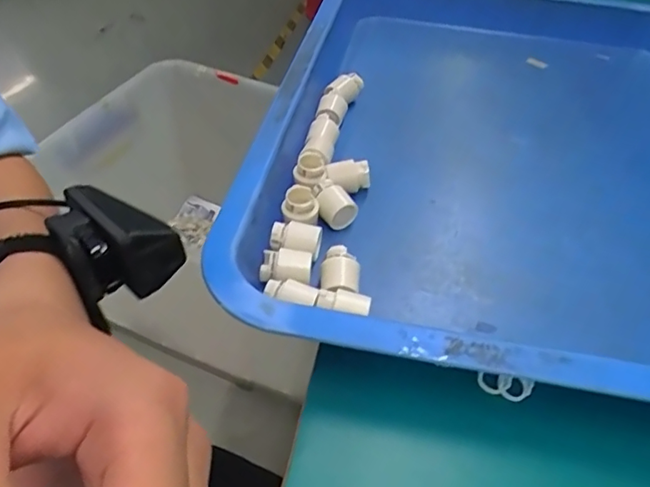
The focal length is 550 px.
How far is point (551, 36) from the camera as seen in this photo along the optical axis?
52.4cm

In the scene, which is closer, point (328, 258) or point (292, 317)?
point (292, 317)

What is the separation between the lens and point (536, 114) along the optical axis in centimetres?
56.1

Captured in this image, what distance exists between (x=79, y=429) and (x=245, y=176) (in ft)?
0.625

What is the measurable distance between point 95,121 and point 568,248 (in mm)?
889

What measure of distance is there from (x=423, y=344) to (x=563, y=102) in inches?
15.75

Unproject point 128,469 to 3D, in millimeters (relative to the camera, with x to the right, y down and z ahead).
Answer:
(-46, 53, 128)

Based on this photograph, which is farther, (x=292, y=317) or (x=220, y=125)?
(x=220, y=125)

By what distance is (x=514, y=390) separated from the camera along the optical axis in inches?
10.28

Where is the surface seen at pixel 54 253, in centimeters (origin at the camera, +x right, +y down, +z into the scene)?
(-11.4, 0.4, 23.0)

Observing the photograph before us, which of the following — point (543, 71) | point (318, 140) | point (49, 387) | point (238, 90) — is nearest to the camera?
point (49, 387)

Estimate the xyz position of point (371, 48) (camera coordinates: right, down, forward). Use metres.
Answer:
(0.050, -0.212, 0.593)

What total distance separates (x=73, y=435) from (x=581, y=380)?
193 mm

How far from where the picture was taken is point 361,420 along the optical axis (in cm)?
28.1

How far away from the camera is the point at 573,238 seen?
67.0cm

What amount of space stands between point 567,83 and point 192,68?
886 mm

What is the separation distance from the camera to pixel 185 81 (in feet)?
4.011

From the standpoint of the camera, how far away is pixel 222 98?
1.180 m

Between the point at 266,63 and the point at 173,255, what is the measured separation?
6.297ft

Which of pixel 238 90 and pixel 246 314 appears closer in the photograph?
pixel 246 314

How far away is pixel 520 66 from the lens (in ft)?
1.740

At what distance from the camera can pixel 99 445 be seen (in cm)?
13.3

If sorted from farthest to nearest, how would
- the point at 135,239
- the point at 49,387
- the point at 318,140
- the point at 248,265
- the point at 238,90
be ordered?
the point at 238,90 > the point at 318,140 > the point at 248,265 > the point at 135,239 > the point at 49,387
